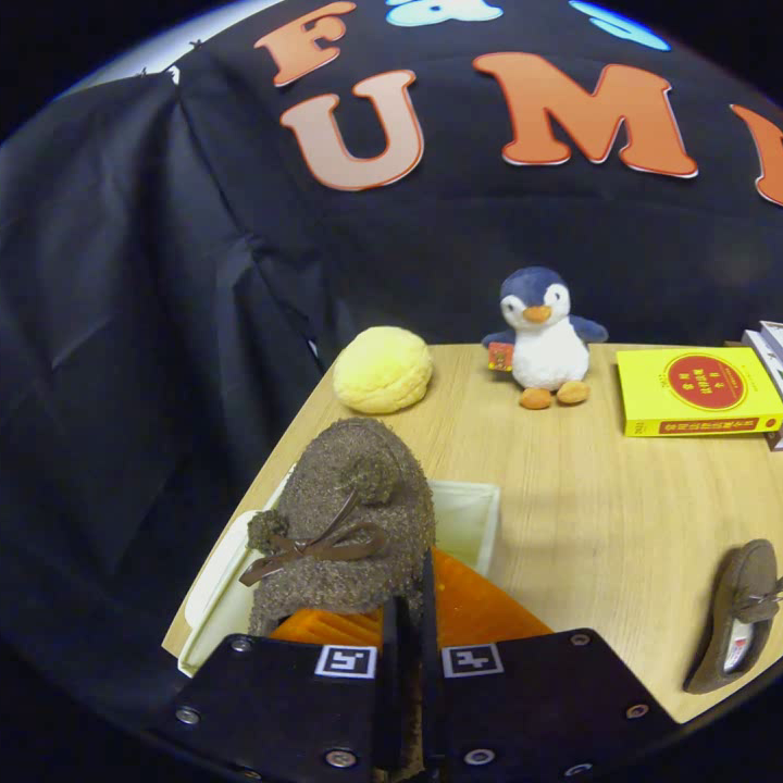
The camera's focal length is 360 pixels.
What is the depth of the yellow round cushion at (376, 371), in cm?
58.4
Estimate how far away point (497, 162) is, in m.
0.484
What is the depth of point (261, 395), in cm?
95.0
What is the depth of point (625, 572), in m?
0.299
